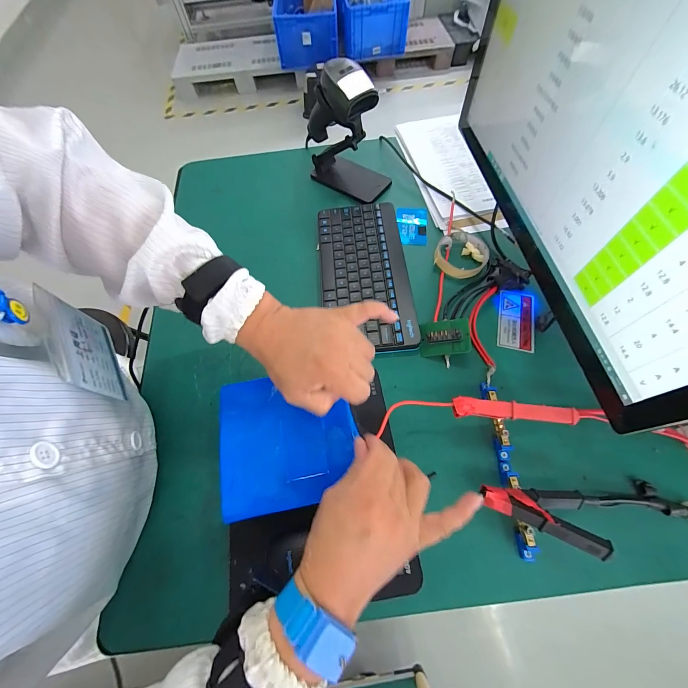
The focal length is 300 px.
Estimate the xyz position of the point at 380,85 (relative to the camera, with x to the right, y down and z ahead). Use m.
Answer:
(0.256, -1.802, 2.094)

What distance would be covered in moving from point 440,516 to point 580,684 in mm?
1115

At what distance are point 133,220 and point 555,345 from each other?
51.7cm

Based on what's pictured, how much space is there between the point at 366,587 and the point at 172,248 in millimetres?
300

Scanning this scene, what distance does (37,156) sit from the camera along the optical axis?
0.199m

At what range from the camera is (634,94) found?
241mm

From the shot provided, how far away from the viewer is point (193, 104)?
1.979 meters

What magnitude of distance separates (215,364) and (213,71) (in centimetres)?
240.2

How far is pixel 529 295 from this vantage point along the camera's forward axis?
46.2 cm

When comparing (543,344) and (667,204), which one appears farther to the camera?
(543,344)

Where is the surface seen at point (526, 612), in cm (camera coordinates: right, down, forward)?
(56.7, 83.5, 93.5)

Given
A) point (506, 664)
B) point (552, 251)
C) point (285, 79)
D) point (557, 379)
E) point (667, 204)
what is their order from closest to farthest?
point (667, 204)
point (552, 251)
point (557, 379)
point (506, 664)
point (285, 79)

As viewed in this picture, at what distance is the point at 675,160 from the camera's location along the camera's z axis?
213mm

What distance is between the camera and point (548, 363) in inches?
16.50

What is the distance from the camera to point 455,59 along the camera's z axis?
2033 millimetres

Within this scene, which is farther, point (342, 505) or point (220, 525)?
point (220, 525)

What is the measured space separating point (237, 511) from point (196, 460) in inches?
5.01

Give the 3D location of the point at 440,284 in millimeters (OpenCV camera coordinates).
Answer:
(155, -95, 483)

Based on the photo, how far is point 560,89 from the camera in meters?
0.309

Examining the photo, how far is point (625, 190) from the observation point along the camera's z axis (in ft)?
0.831

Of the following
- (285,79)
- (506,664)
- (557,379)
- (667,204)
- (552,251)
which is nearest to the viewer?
(667,204)

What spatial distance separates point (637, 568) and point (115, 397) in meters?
0.545

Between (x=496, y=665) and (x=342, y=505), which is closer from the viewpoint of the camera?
(x=342, y=505)
